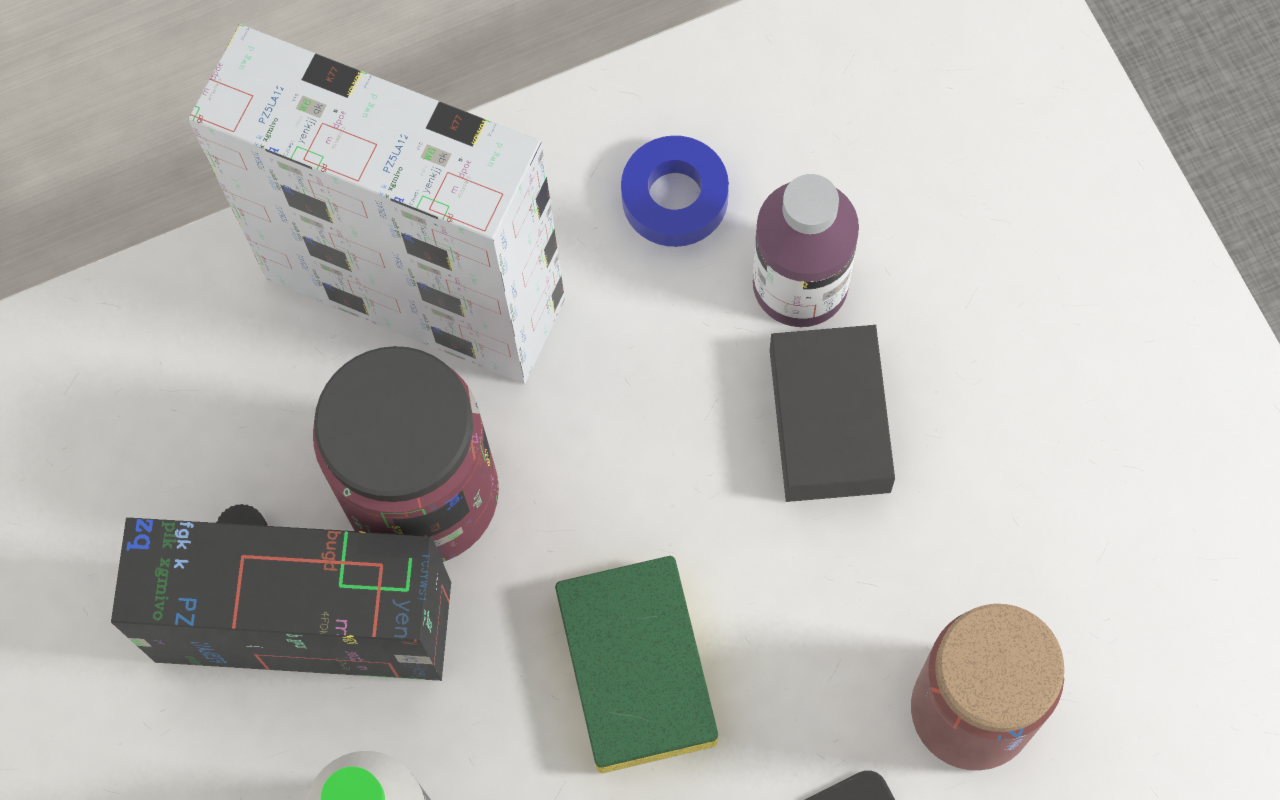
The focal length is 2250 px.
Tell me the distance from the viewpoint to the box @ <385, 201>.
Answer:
1.12 metres.
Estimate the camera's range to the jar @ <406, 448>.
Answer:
1.16 metres.
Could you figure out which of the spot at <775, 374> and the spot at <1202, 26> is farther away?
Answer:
The spot at <1202, 26>.
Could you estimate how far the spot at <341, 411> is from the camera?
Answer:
1.17 metres.
